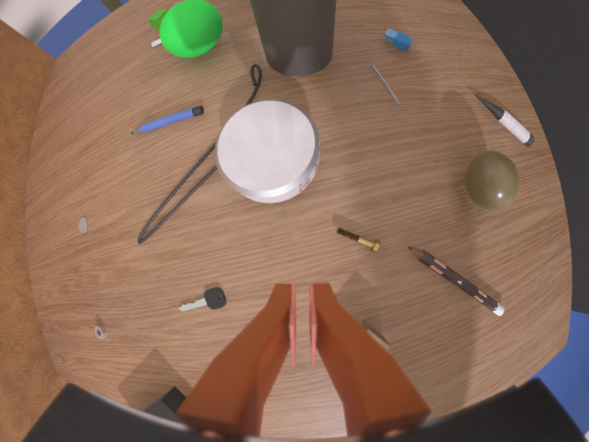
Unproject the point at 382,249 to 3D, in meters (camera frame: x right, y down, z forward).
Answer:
(0.076, 0.024, 0.195)

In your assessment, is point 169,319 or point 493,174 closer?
point 493,174

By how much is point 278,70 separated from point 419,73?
157 millimetres

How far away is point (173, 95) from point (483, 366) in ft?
1.56

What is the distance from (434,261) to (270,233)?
147mm

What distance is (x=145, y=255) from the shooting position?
0.21 meters

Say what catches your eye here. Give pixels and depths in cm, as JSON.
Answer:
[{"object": "key", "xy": [208, 300], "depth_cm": 20.0}, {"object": "pen", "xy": [170, 119], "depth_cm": 21.2}, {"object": "pencil", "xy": [456, 280], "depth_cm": 17.7}, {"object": "can", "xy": [268, 150], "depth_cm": 17.3}, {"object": "ball", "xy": [491, 180], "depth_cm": 14.4}, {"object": "bolt", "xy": [360, 239], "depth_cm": 18.9}]

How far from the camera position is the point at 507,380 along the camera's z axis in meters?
0.17

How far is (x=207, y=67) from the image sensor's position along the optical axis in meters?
0.22

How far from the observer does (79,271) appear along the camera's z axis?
22.0 centimetres

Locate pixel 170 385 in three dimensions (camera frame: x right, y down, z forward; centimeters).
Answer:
(-14.1, 18.7, 20.0)

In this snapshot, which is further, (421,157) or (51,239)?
(51,239)

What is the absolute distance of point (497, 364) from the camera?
0.17 metres

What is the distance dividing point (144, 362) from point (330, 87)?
364 millimetres

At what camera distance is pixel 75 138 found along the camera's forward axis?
23.9cm

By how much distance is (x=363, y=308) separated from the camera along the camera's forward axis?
19.2 cm

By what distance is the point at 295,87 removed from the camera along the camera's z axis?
0.699 feet

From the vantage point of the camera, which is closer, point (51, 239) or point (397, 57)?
point (397, 57)
